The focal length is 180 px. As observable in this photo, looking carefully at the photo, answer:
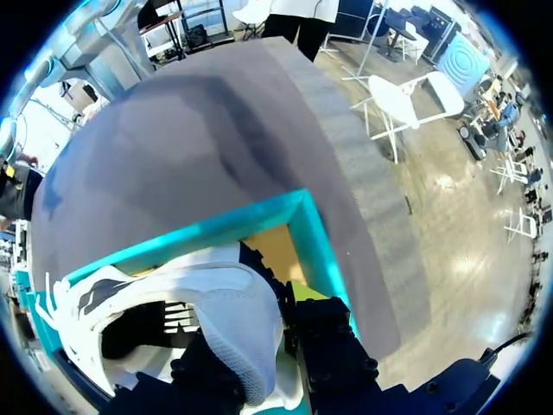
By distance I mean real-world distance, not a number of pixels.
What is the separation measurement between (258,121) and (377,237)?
12.33 inches

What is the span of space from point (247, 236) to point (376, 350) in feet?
1.075

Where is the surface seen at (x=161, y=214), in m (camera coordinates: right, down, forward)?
(-0.208, 0.005, 0.288)

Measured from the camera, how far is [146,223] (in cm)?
28.4

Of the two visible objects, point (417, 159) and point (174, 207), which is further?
point (417, 159)

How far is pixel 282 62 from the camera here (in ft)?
1.282

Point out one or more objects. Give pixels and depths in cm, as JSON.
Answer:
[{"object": "box wall", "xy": [314, 238], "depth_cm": 14.8}]

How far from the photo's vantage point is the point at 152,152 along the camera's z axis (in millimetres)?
319

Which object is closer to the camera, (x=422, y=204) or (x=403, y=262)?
(x=403, y=262)

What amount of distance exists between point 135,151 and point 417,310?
720 millimetres

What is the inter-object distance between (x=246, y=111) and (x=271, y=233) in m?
0.258

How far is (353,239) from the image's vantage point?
0.929 feet

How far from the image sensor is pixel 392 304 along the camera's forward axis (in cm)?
25.6

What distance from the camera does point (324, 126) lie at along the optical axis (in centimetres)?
33.3

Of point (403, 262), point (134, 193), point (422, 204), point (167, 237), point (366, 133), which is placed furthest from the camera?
point (422, 204)

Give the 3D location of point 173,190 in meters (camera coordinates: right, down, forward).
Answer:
(-0.187, -0.039, 0.299)

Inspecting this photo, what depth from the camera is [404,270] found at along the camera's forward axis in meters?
0.271

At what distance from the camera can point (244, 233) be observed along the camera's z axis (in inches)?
8.80
